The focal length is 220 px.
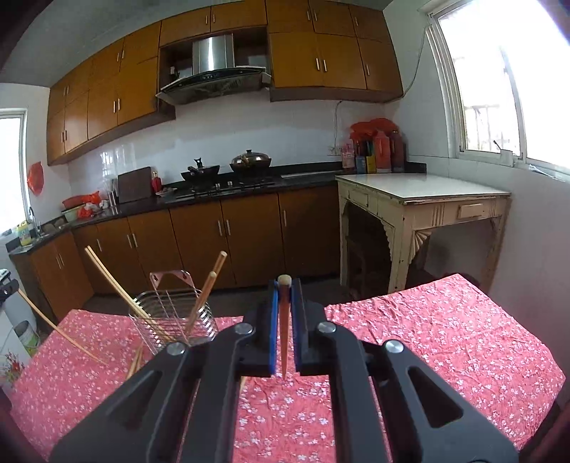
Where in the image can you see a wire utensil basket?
[175,317]

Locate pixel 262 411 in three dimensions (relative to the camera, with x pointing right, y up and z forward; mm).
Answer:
(-31, -257, 236)

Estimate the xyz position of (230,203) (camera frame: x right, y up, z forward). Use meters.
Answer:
(-0.344, 0.186, 1.358)

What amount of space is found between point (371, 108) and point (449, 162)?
3.258 ft

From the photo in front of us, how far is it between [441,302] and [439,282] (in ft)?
0.300

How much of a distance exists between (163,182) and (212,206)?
83.9cm

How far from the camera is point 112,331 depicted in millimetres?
374

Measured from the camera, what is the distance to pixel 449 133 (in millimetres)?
1056

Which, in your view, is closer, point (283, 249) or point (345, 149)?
point (283, 249)

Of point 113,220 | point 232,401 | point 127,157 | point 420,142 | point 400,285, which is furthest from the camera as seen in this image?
point 127,157

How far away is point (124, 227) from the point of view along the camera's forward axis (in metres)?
1.313

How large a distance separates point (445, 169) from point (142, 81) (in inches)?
93.30

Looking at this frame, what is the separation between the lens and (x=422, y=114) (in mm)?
1258

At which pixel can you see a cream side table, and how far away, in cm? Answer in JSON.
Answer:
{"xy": [420, 199], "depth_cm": 61.4}

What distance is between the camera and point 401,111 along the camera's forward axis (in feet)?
4.961

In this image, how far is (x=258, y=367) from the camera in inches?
2.54

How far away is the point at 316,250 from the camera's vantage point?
153.6cm

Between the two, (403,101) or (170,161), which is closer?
(403,101)

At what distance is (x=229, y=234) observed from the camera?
142.5 centimetres
